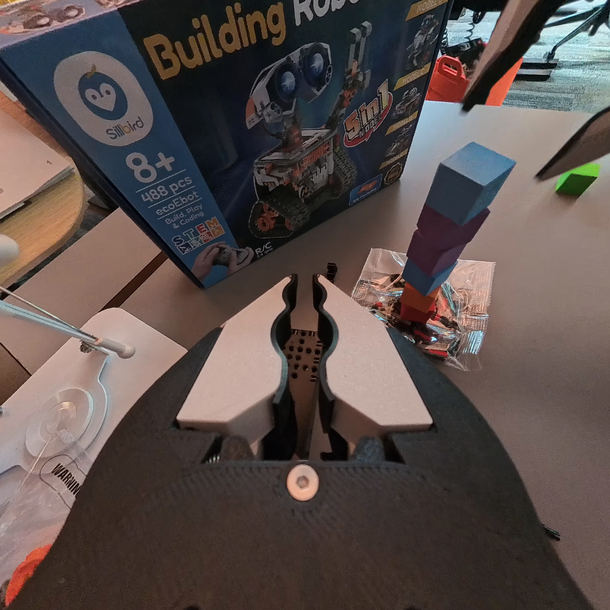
### Depth-wise, which is further back, point x=219, y=446 or point x=362, y=133?
Point x=362, y=133

### I'd like to know the distance between point x=362, y=133 and point x=594, y=146.
21.1 cm

### Work out how far point x=539, y=388 is from the camera's viewpoint.
21.1 cm

